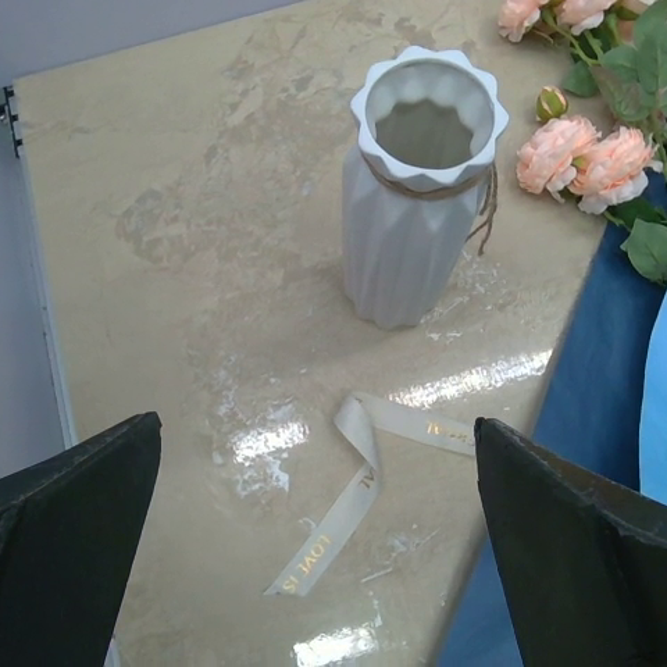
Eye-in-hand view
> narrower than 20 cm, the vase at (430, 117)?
yes
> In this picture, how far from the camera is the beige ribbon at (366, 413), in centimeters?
roughly 43.7 cm
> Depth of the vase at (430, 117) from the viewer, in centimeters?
roughly 27.5 cm
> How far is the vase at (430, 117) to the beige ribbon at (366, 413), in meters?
roughly 0.239 m
